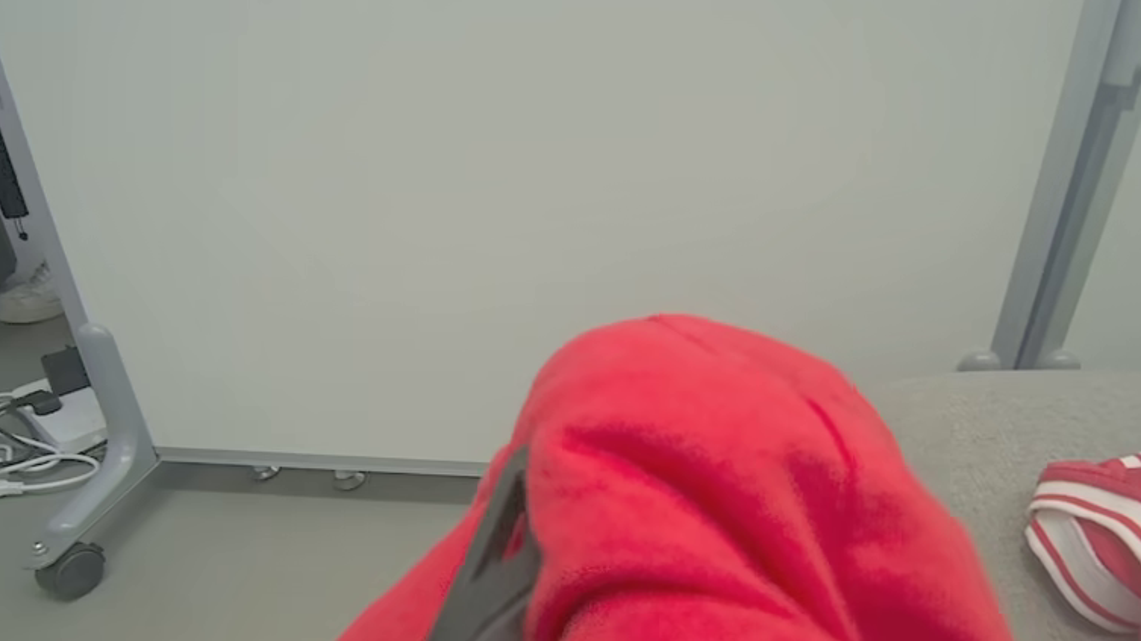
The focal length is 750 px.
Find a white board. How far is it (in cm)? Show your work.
Position in the image: (497, 71)
Endpoints: (25, 126), (1047, 126)
Apparent size = 1047 − 25 = 1022 px
True size ≈ 92.7 cm
Distance = focal length × true size / apparent size = 750 × 92.7 / 1022 = 68.0 cm
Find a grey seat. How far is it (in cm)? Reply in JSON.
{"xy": [1056, 420], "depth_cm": 38.5}
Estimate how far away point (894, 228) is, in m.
0.675
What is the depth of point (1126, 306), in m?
0.681
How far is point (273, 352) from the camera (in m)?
0.803
